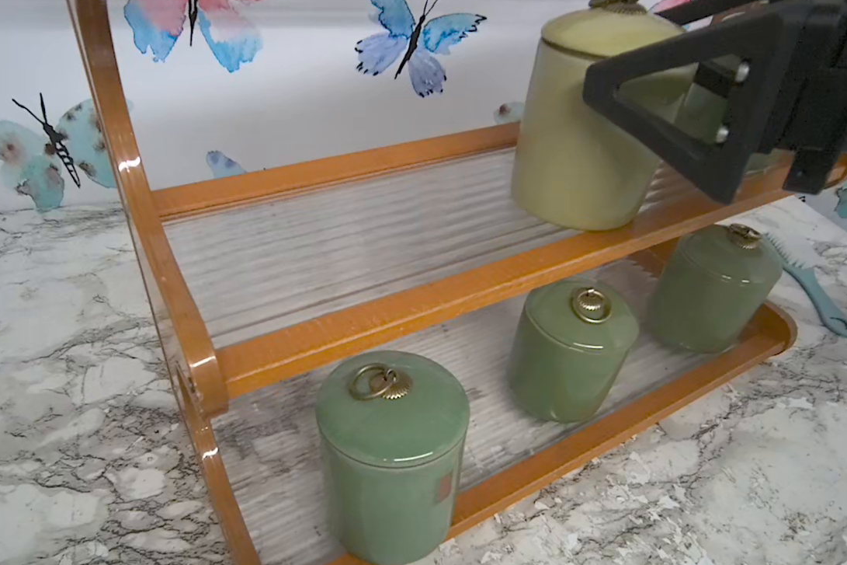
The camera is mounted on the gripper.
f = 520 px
Does the sage canister near (x=720, y=276) stretch wider than 0.2 m? Yes or no? -> No
Compute the norm of the vector from the green canister near (x=393, y=402) to the sage canister near (x=720, y=276). Reply in plain English. -> Straight-line distance, the green canister near (x=393, y=402) to the sage canister near (x=720, y=276): 0.283 m.
Say which is more distant from the camera: the small teal brush or the sage canister near (x=720, y=276). Reply in plain English. -> Checking the small teal brush against the sage canister near (x=720, y=276), the farther from the camera turns out to be the small teal brush.
